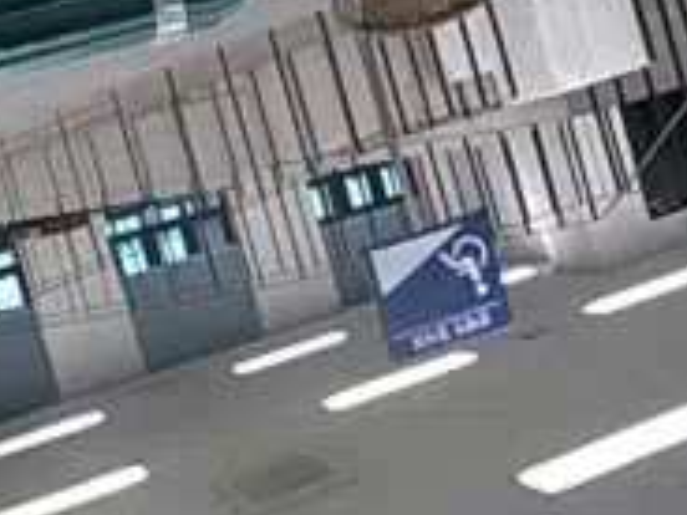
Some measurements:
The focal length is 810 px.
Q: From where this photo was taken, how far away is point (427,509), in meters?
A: 3.94 meters
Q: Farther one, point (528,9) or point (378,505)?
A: Point (528,9)
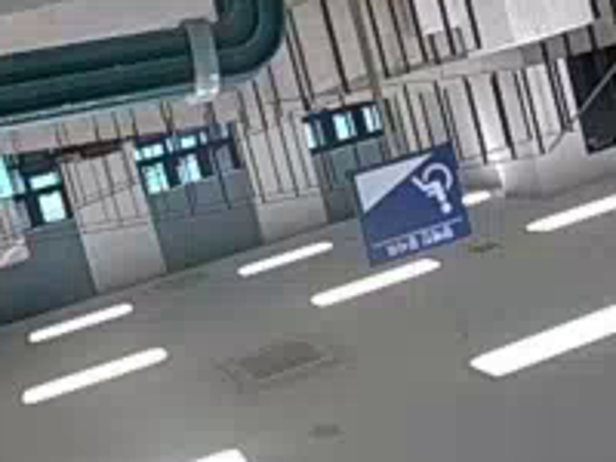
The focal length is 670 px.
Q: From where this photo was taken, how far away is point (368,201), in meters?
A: 3.89 meters
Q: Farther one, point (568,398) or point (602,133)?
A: Point (602,133)
